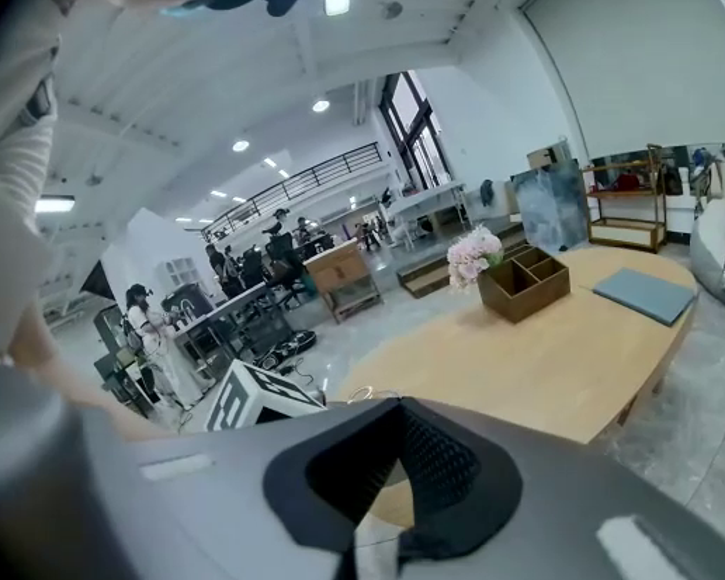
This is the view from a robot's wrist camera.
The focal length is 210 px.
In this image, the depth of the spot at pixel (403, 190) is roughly fourteen feet.
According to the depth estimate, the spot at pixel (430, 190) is nine feet from the camera.
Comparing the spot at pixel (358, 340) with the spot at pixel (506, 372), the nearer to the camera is the spot at pixel (506, 372).
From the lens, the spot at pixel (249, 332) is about eight feet away.
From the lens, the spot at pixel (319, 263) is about seven feet away.
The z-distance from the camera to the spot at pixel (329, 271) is seven feet.
